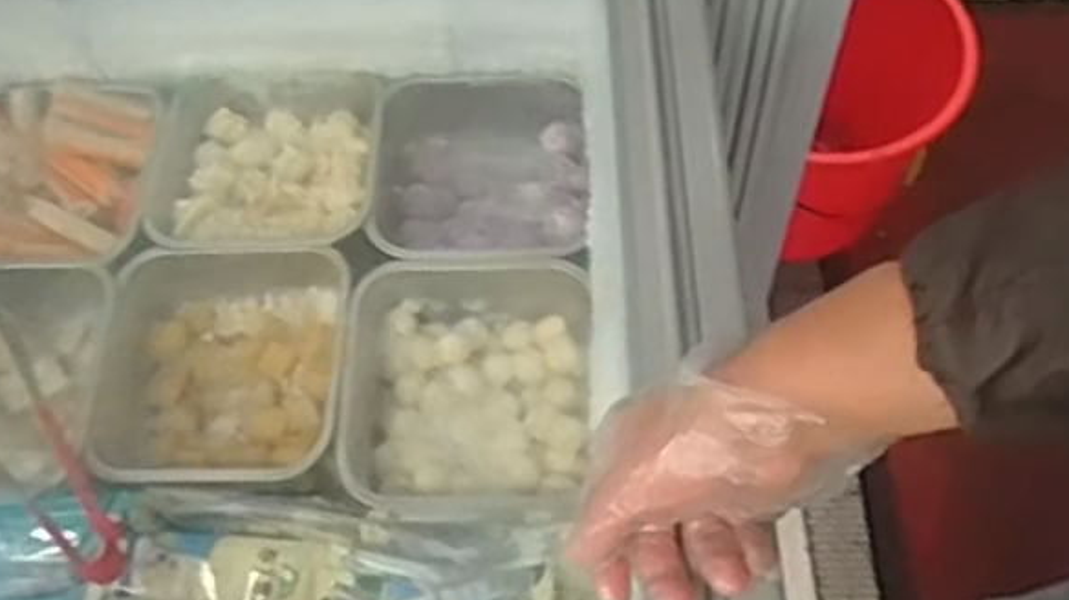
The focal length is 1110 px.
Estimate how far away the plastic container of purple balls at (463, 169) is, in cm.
88.1
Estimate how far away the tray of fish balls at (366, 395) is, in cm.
77.1
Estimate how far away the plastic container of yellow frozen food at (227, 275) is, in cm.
80.2
